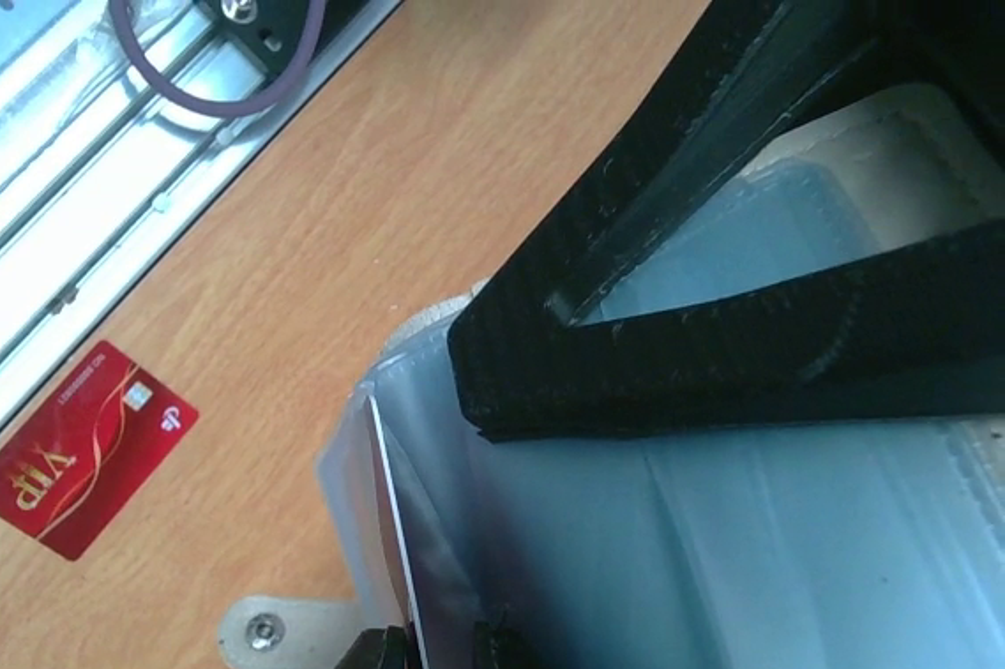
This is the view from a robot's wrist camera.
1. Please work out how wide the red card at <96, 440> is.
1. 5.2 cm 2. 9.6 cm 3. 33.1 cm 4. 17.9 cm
1
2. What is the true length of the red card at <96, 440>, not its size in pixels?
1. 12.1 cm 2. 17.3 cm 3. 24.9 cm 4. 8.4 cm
4
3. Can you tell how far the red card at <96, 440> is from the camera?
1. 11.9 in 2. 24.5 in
1
